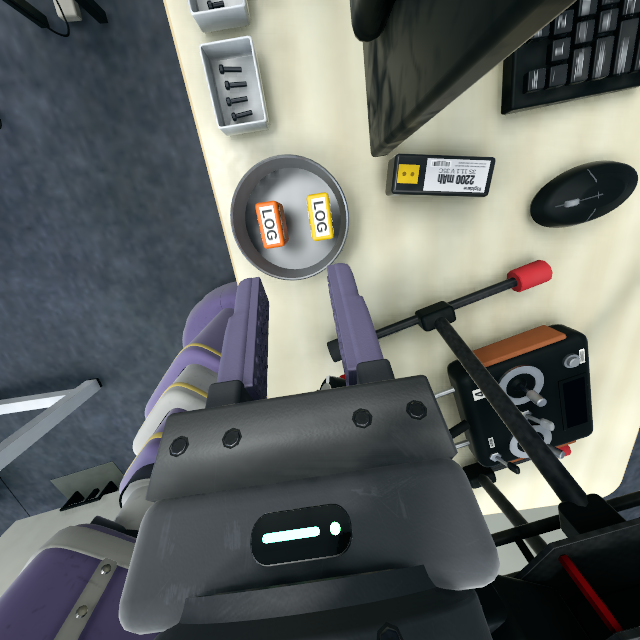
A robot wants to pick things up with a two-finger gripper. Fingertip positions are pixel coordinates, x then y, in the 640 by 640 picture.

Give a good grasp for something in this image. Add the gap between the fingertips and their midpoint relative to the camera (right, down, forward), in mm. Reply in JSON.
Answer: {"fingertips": [[203, 99], [275, 87]], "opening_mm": 69, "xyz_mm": [-76, -214, 258]}

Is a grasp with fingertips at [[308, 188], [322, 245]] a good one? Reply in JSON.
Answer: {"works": true}

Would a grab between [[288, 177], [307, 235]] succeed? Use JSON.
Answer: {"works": false, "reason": "finger_hits_object"}

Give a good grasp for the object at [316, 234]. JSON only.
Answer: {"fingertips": [[298, 220], [339, 215]]}

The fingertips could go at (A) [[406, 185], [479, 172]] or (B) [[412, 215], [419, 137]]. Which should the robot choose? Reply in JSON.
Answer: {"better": "B", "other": "too_narrow"}

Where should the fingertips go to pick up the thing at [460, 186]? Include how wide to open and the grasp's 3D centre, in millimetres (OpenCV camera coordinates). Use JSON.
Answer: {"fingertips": [[429, 207], [438, 147]], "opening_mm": 57, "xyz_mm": [120, -149, 288]}

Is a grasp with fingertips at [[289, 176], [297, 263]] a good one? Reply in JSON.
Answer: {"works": false, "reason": "blocked"}

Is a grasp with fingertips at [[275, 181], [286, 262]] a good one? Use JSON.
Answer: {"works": true}

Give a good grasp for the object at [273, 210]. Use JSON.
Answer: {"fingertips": [[253, 227], [295, 221]]}

